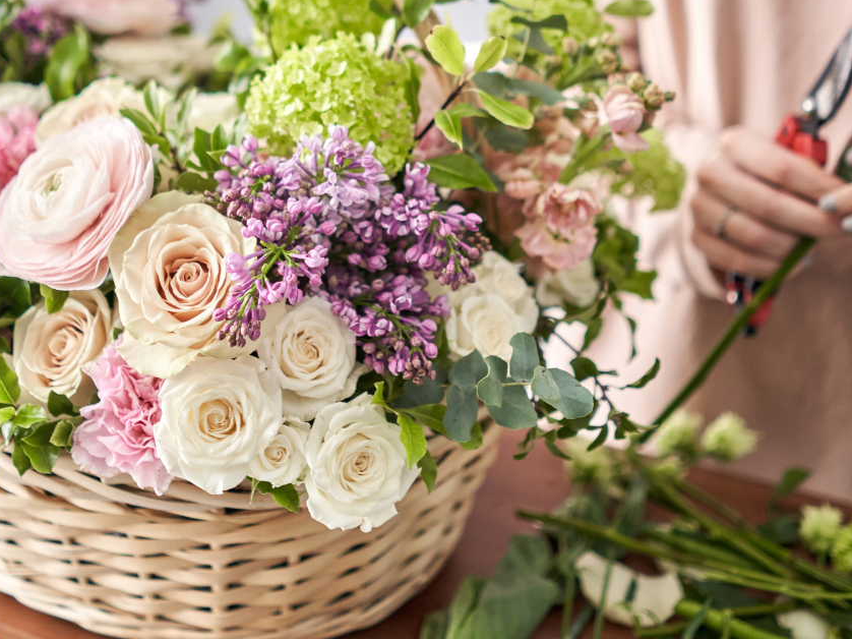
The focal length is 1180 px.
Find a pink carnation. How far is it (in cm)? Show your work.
Position in the image: (121, 425)
Edges: (111, 345), (140, 486)
Apparent span = √((140 − 111)² + (486 − 345)²) = 144 px
Real span ≈ 5.8 cm
Depth = focal length × real span / apparent span = 1180 × 5.8 / 144 = 47.5 cm
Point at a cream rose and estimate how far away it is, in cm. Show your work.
Position in the image: (174, 280)
Edges: (172, 373), (179, 192)
Apparent span = √((179 − 172)² + (373 − 192)²) = 181 px
Real span ≈ 7.2 cm
Depth = focal length × real span / apparent span = 1180 × 7.2 / 181 = 46.9 cm
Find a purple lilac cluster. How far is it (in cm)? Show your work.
Position in the image: (346, 246)
Edges: (217, 178), (444, 299)
Apparent span = √((444 − 217)² + (299 − 178)²) = 257 px
Real span ≈ 10.2 cm
Depth = focal length × real span / apparent span = 1180 × 10.2 / 257 = 46.8 cm
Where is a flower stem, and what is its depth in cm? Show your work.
Position in the image: (731, 336)
Edges: (644, 442), (810, 237)
Apparent span = √((810 − 644)² + (442 − 237)²) = 264 px
Real span ≈ 14.6 cm
Depth = focal length × real span / apparent span = 1180 × 14.6 / 264 = 65.3 cm
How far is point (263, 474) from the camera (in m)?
0.460
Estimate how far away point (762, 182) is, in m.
0.676
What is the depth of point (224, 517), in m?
0.491
